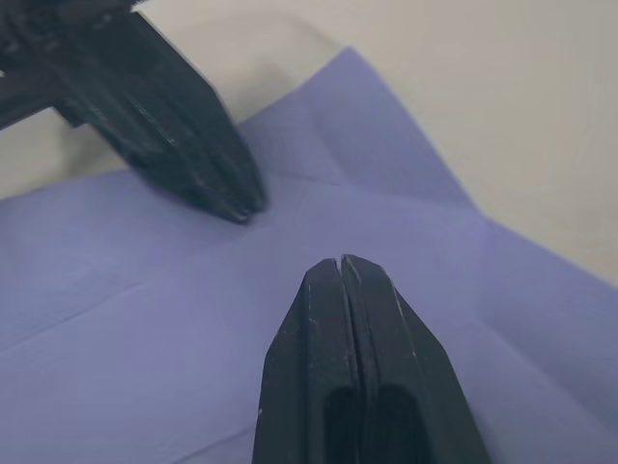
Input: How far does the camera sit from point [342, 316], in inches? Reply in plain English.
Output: Measured from the camera, point [342, 316] is 2.6 inches away.
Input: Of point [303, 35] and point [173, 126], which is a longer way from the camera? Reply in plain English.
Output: Comparing point [173, 126] and point [303, 35], the more distant object is point [303, 35].
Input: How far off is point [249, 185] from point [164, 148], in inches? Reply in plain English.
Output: In the real scene, point [164, 148] and point [249, 185] are separated by 1.0 inches, point to point.
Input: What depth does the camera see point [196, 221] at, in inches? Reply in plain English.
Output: The estimated depth of point [196, 221] from the camera is 4.9 inches.
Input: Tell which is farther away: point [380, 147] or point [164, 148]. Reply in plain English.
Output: Comparing point [164, 148] and point [380, 147], the more distant object is point [380, 147].
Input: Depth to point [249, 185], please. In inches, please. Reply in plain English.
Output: Point [249, 185] sits 4.4 inches from the camera.
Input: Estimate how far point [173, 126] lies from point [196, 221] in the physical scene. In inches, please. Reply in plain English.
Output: The segment joining point [196, 221] and point [173, 126] has a length of 1.2 inches.
